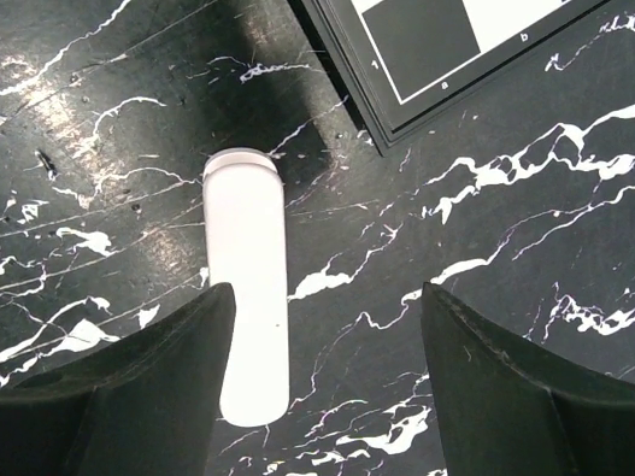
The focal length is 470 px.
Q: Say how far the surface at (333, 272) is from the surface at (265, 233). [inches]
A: 2.7 in.
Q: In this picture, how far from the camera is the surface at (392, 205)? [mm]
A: 218 mm.
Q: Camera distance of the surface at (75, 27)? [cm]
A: 16.3 cm.
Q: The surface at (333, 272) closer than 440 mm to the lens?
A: Yes.
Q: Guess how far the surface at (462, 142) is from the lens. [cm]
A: 21.2 cm.
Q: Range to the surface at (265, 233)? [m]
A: 0.167 m.
